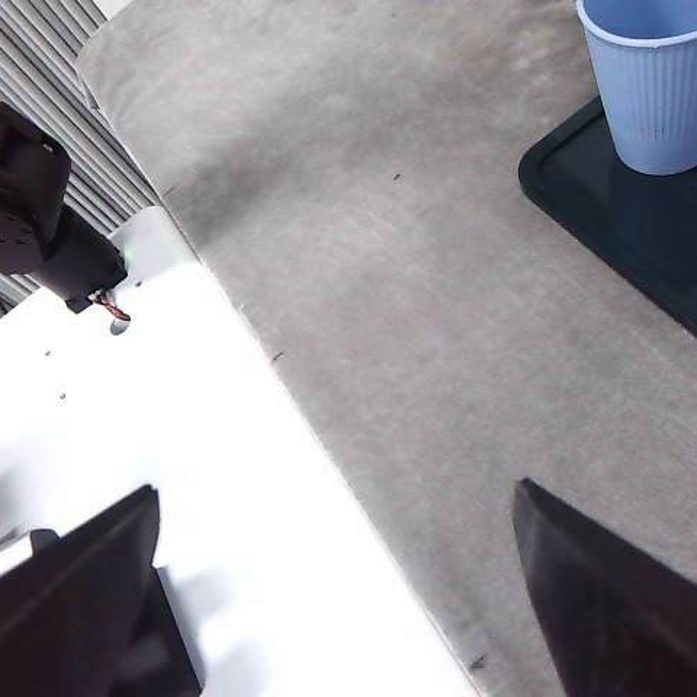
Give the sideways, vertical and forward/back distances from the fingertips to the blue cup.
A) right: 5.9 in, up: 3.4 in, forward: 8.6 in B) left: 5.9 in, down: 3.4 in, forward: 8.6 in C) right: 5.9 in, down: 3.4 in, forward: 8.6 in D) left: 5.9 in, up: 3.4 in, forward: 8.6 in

A

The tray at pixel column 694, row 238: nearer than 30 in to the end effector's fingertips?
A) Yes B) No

A

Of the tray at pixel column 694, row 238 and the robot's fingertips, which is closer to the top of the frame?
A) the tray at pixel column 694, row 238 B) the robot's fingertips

A

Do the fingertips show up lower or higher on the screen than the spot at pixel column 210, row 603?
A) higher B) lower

A

